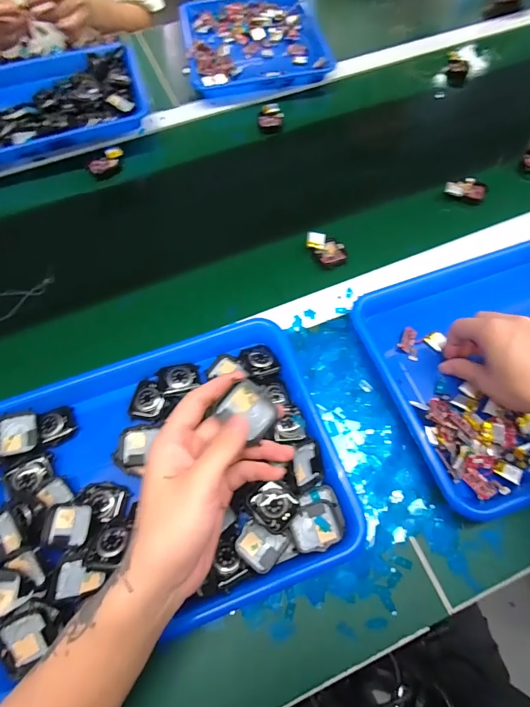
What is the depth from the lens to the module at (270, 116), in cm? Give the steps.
Edges: (271, 103), (270, 134)
True span across the line of sight ≈ 5.2 cm
Apparent span = √((271 − 270)² + (134 − 103)²) = 31 px
Focal length ≈ 370 px
Distance = focal length × true span ÷ apparent span = 370 × 5.2 ÷ 31 = 62.1 cm
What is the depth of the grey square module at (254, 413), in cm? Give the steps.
Edges: (226, 393), (270, 428)
True span across the line of sight ≈ 4.3 cm
Apparent span = √((270 − 226)² + (428 − 393)²) = 56 px
Distance = focal length × true span ÷ apparent span = 370 × 4.3 ÷ 56 = 28.4 cm
